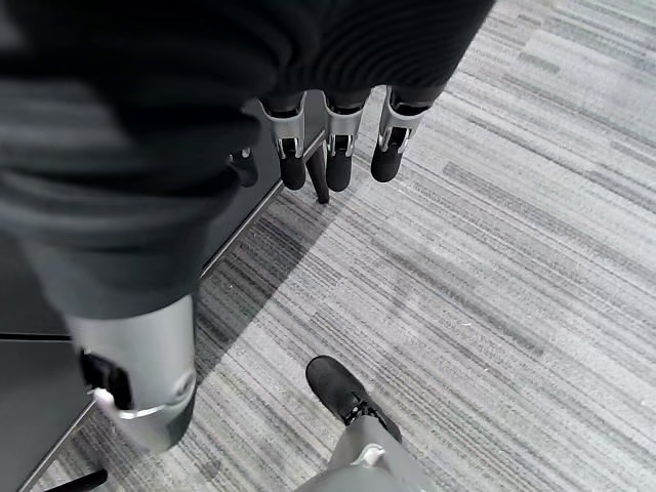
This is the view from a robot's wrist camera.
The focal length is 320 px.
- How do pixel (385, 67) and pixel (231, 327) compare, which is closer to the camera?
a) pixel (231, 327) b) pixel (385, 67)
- b) pixel (385, 67)
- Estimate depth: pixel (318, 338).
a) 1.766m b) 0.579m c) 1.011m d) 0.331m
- b) 0.579m
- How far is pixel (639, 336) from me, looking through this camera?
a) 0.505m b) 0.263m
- a) 0.505m
